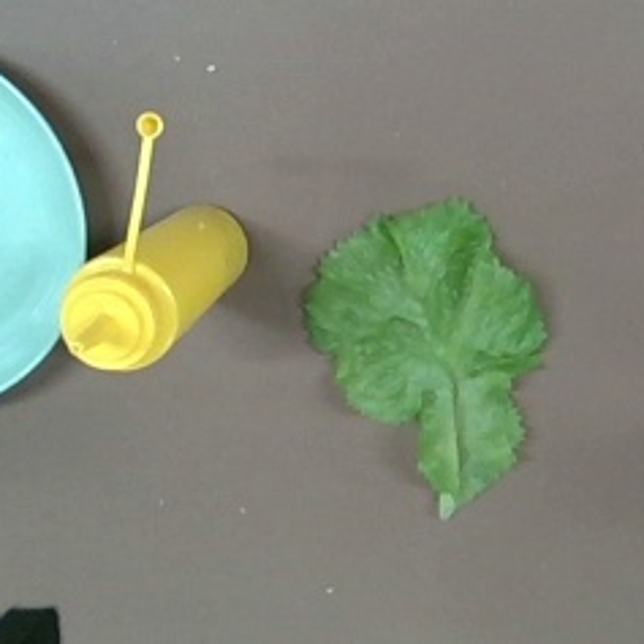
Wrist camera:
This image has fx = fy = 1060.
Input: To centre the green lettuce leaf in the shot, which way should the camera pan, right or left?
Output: Right
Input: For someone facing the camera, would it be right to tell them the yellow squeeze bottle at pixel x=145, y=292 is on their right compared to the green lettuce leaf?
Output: Yes
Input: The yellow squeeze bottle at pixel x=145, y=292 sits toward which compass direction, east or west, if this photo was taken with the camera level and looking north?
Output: West
